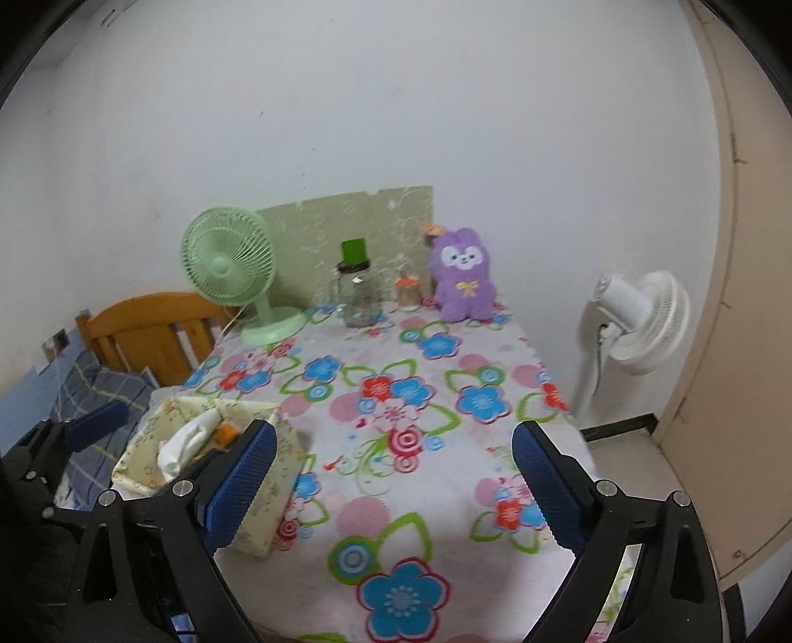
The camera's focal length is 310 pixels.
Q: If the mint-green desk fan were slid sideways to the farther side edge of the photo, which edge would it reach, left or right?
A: right
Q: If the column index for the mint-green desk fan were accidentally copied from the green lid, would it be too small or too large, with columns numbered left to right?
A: too large
